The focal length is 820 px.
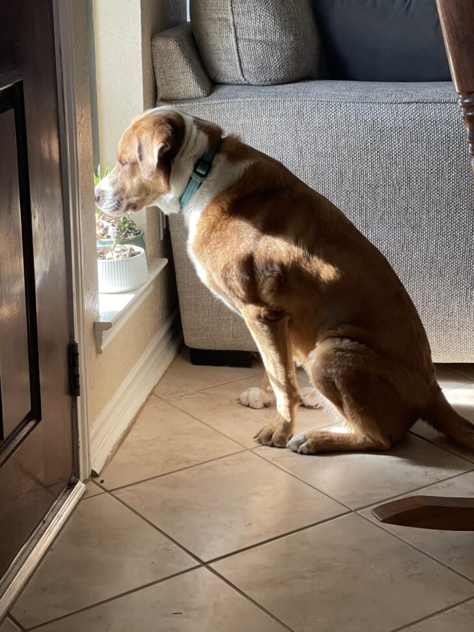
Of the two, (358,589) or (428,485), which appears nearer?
(358,589)

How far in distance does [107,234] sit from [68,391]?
0.68m

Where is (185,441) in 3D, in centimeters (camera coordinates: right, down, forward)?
(-14, 33, 215)

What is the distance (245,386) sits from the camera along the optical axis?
2.51 m

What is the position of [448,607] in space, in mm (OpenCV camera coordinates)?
(386, 532, 1502)

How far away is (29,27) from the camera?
4.87 feet

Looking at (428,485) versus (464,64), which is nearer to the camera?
(464,64)

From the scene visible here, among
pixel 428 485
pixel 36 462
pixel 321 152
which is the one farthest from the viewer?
pixel 321 152

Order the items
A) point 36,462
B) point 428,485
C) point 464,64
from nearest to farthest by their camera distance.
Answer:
point 464,64, point 36,462, point 428,485

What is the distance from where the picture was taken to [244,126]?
2.40 meters

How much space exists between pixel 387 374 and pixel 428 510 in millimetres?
433

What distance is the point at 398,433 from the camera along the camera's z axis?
2103 millimetres

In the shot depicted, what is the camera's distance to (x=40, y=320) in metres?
1.62

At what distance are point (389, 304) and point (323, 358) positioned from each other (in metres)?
0.22

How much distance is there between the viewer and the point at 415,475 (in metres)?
2.01

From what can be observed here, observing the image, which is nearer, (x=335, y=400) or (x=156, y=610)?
(x=156, y=610)

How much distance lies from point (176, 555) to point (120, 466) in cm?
41

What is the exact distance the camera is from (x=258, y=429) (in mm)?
2231

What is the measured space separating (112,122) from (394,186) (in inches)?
33.0

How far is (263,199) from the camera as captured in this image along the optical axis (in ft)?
6.74

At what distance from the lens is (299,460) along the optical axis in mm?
2060

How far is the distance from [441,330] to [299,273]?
0.67m

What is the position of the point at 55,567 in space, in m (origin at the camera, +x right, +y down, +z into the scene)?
(-0.36, 0.49, 1.60)
